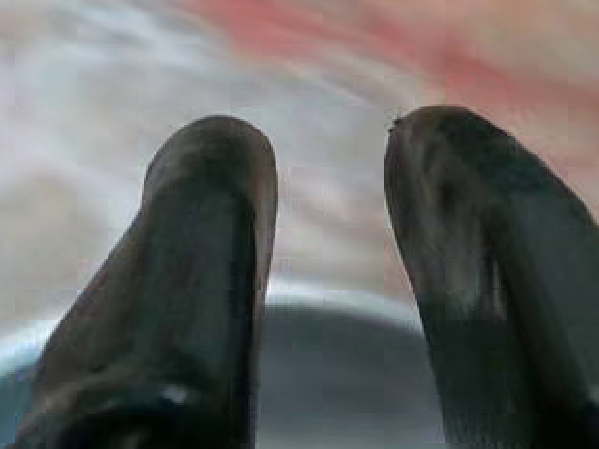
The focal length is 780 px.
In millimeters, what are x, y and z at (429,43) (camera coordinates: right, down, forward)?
(50, -71, 308)

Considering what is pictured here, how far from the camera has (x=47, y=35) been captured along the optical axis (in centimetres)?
24.7

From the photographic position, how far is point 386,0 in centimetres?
32.0

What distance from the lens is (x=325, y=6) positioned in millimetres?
303

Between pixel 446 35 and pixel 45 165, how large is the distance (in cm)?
17.4

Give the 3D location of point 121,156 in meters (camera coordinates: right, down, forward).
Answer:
(-0.050, -0.019, 0.222)

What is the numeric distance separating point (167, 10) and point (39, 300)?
0.128 metres

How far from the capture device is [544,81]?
1.034 feet

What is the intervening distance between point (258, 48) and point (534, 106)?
0.109 metres

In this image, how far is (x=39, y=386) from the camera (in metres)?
0.072

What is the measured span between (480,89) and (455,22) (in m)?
0.044

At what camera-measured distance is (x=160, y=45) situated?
0.260m

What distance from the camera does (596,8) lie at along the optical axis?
375 millimetres

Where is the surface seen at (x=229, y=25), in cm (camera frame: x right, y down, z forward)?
(-2.5, -7.0, 27.8)

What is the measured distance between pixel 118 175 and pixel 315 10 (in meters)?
0.121

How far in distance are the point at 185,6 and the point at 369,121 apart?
0.077 metres

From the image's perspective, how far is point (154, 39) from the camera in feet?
0.854

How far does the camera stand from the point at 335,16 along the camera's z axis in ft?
0.988
